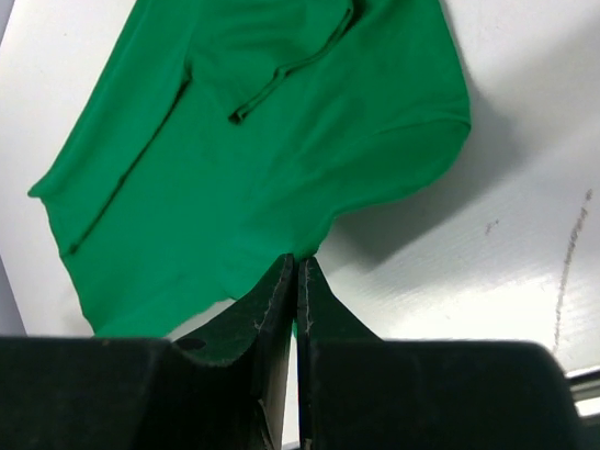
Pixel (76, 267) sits 621 mm from the camera.
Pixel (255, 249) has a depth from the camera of 373 mm.
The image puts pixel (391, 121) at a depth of 281 mm.
